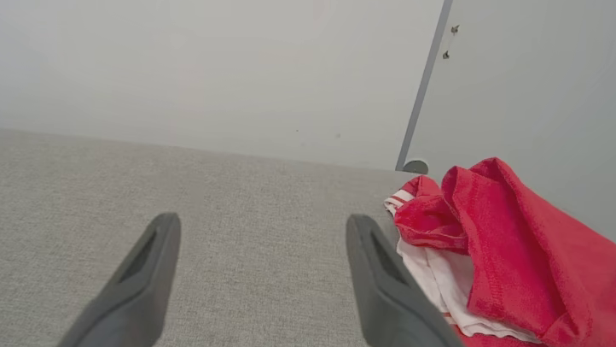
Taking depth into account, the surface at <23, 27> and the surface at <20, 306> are 48.9 cm apart.
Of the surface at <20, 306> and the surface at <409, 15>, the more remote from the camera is the surface at <409, 15>.
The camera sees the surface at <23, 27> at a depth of 55.4 cm.
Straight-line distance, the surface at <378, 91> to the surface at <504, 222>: 36.6 cm.
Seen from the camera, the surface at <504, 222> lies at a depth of 30.2 cm.
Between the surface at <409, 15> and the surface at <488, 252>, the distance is 38.6 cm.
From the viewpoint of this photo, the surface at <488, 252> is 29.2 cm away.
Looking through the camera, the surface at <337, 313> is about 28.8 cm away.
